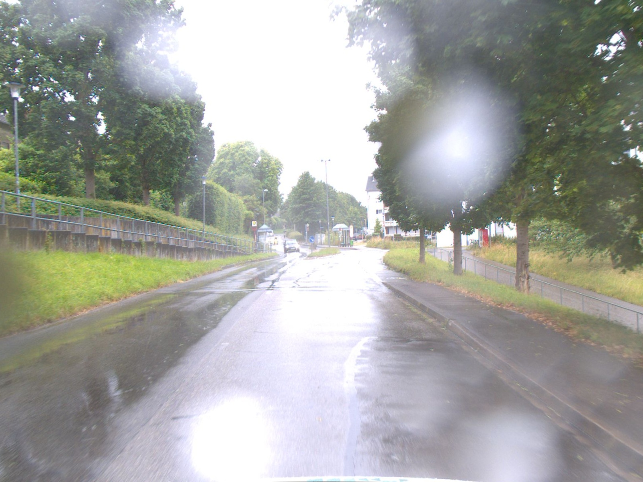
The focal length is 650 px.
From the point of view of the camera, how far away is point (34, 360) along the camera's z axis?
10890mm

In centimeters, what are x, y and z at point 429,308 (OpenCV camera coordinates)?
(218, 129, 1305)

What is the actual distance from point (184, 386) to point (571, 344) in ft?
16.7

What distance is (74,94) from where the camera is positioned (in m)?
25.6

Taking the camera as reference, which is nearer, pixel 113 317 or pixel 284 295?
pixel 113 317

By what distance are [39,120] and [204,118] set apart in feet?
77.0

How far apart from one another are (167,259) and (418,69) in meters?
19.8

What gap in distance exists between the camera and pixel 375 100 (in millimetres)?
25218

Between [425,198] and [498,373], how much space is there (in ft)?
62.3

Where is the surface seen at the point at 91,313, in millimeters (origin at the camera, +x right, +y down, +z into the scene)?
(-4865, 1452, 13721)

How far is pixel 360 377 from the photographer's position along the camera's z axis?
6.95 meters

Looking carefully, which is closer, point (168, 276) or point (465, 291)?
point (465, 291)

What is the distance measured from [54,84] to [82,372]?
2019cm

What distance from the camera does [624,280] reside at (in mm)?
33195

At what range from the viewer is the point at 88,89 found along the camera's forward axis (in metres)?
28.7

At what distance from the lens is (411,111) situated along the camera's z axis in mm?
23831

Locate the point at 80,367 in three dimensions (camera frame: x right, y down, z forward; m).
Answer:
(-2.83, 1.42, 7.64)

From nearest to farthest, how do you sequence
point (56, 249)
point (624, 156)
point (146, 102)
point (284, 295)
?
point (624, 156) < point (284, 295) < point (56, 249) < point (146, 102)

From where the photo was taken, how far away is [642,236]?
11.1 meters

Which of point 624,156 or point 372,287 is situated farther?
point 372,287

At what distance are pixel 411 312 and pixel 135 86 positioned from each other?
18.7 meters

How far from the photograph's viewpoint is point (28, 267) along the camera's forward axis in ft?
48.1

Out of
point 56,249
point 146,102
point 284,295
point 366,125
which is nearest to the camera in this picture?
point 284,295
